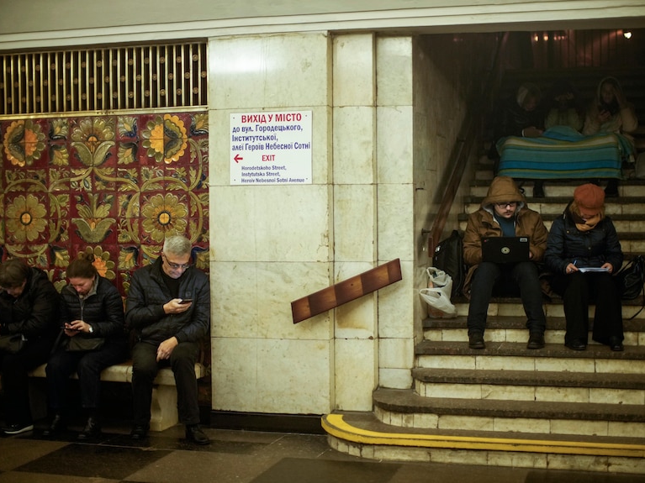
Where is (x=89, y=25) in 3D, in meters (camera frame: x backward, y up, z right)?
(-7.20, 1.87, -2.02)

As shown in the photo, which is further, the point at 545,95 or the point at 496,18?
the point at 545,95

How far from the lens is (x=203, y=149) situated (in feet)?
23.5

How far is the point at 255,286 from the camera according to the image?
6870 mm

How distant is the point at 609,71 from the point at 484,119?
253 cm

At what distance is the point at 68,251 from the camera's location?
758cm

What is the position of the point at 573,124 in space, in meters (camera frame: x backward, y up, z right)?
(-9.84, 1.40, 3.01)

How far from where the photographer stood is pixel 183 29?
6.95 meters

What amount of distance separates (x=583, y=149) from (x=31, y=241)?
5.72 metres

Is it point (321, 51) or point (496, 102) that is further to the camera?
point (496, 102)

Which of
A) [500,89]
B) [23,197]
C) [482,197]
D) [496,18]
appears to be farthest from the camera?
[500,89]

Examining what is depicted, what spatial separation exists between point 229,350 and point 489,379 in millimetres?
2159

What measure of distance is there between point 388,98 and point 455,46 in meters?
2.40

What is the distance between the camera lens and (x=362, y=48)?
6698 millimetres

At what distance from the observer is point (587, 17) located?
20.3 ft

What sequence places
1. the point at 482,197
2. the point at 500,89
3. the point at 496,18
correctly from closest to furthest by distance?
1. the point at 496,18
2. the point at 482,197
3. the point at 500,89

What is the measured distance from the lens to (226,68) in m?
6.89

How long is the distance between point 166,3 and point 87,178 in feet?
5.68

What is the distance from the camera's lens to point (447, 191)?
7945 mm

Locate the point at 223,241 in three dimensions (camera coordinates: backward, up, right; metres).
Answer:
(-6.93, 0.00, -0.83)

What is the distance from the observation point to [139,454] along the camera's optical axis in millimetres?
6197

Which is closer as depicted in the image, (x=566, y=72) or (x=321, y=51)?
(x=321, y=51)

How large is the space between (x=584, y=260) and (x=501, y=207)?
85cm
